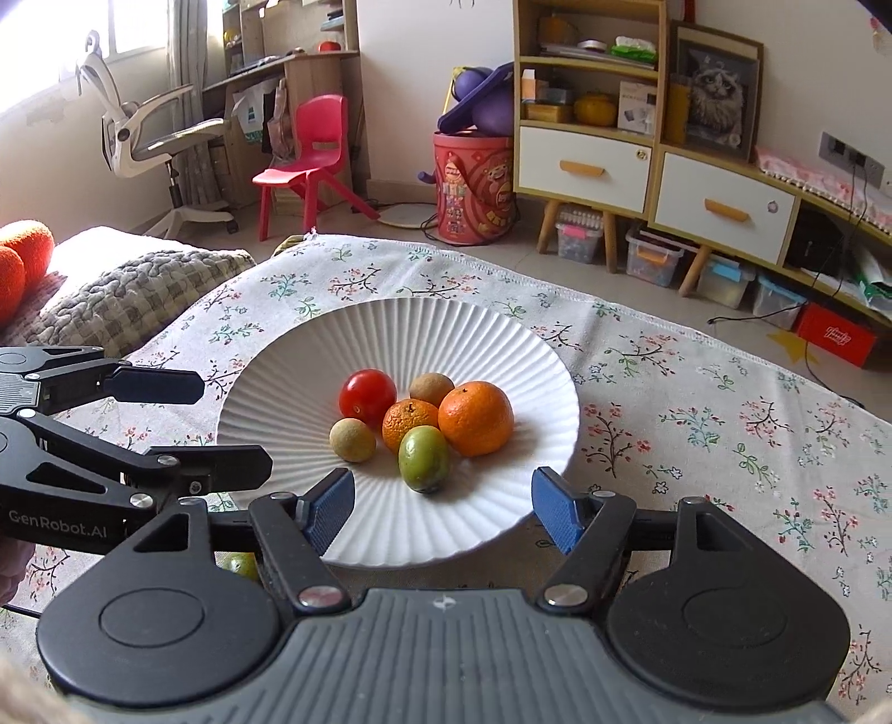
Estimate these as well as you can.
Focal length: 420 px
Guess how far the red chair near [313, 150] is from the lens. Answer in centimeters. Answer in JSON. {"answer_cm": 131.5}
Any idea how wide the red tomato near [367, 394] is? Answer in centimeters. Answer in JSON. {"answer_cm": 3.2}
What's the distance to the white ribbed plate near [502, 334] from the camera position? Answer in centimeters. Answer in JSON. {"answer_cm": 27.9}
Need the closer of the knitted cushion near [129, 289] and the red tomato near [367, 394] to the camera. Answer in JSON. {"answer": "red tomato"}
